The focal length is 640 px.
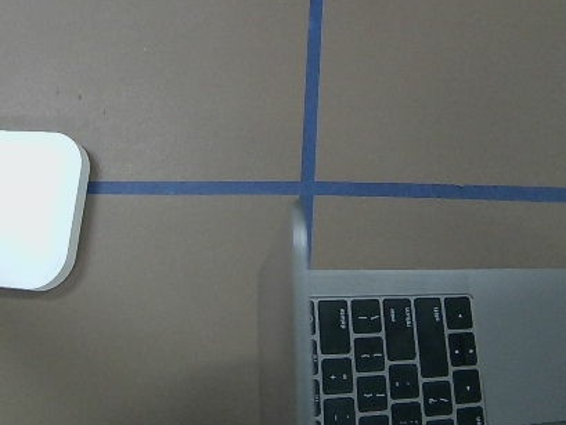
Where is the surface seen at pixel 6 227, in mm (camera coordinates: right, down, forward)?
(-206, 12, 469)

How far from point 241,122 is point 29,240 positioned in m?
0.179

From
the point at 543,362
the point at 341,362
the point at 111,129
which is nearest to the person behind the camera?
the point at 341,362

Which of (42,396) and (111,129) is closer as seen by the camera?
(42,396)

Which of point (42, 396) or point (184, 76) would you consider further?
point (184, 76)

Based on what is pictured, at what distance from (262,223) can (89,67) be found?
0.638ft

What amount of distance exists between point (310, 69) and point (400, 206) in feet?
0.399

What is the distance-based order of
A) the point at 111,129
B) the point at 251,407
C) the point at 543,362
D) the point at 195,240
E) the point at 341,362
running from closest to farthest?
the point at 341,362, the point at 543,362, the point at 251,407, the point at 195,240, the point at 111,129

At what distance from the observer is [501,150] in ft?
1.437

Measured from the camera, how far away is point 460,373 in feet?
1.223

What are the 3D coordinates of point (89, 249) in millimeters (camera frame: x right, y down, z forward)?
(-144, 28, 471)

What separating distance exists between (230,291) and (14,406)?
0.582 ft

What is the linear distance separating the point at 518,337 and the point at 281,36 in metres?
0.265

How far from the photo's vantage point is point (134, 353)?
1.473 ft

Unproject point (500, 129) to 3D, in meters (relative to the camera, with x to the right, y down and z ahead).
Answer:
(0.146, -0.056, 0.441)

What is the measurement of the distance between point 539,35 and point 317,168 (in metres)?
0.177

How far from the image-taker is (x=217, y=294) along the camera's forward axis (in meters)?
0.448

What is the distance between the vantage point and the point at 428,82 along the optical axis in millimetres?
456

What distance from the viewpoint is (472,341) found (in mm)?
379

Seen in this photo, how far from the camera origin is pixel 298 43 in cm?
47.9

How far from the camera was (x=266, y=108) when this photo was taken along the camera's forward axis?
0.472 m

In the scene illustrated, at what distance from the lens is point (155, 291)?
0.456 m
